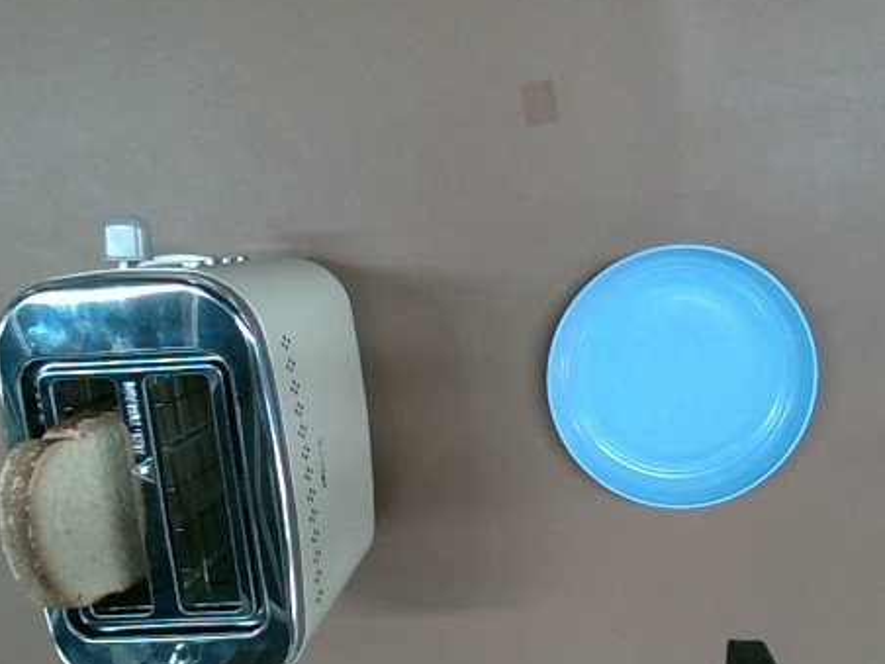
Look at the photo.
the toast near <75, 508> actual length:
9.8 cm.
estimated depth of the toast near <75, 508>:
39.6 cm.
